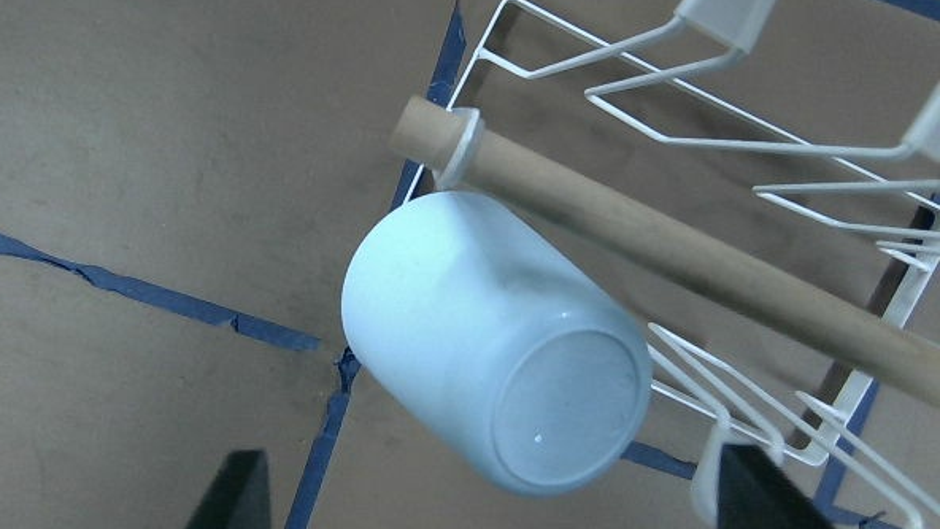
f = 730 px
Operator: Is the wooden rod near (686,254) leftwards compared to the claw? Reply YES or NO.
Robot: NO
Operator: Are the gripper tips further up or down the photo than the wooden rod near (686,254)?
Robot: Down
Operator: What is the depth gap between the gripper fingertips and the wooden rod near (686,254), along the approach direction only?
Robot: Approximately 0.5 inches
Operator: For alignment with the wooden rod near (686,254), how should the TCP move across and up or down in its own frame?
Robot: 1.8 inches right / 1.8 inches up
